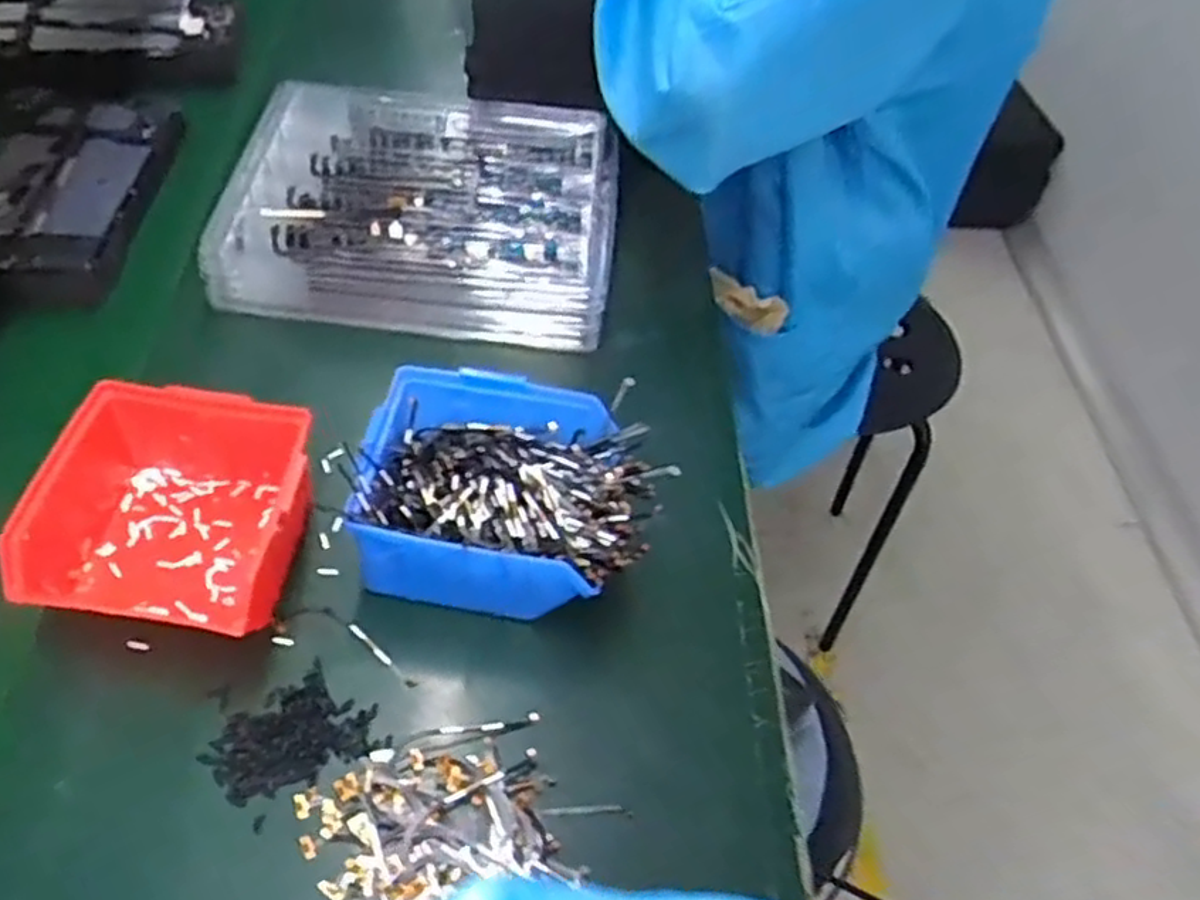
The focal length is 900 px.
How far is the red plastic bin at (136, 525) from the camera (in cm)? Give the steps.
Edges: (5, 521), (308, 521)
Actual span ≈ 16.3 cm
Span in the image = 308 - 5 = 303 px
Distance = focal length * actual span / span in the image = 900 * 16.3 / 303 = 48.4 cm
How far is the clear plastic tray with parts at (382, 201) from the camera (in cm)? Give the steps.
Edges: (220, 193), (615, 238)
Actual span ≈ 29.7 cm
Span in the image = sqrt((615 - 220)^2 + (238 - 193)^2) = 398 px
Distance = focal length * actual span / span in the image = 900 * 29.7 / 398 = 67.2 cm
